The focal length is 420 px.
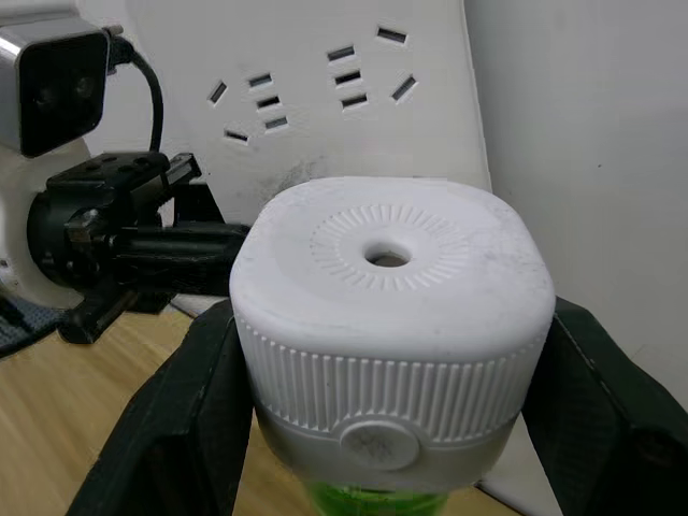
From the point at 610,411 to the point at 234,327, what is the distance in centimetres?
6.3

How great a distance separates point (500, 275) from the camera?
0.072 m

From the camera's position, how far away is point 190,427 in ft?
0.192

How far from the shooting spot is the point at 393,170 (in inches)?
4.41

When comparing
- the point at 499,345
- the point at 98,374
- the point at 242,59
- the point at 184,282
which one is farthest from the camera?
the point at 98,374

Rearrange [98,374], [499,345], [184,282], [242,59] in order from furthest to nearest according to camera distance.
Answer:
1. [98,374]
2. [184,282]
3. [242,59]
4. [499,345]

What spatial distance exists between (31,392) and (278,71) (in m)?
0.571

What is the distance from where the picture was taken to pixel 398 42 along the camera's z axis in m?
0.096

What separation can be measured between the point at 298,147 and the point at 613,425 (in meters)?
0.091

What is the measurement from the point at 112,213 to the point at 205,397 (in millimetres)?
108

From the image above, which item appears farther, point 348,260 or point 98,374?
point 98,374

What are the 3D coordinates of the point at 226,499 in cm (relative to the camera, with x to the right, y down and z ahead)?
(-2.0, 4.0, 7.0)

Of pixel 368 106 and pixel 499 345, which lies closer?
pixel 499 345

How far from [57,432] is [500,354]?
0.525m

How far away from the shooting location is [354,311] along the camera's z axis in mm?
65

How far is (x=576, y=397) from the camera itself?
0.068m

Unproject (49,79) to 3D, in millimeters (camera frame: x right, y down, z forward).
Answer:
(-90, -56, 126)

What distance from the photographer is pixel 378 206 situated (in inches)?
3.65

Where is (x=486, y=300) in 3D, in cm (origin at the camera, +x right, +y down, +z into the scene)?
(2.3, 0.6, 6.7)

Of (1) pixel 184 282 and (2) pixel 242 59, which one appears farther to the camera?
(1) pixel 184 282

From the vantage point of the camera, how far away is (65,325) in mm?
139

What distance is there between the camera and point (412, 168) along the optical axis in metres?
0.111

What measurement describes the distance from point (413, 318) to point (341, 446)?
0.091ft
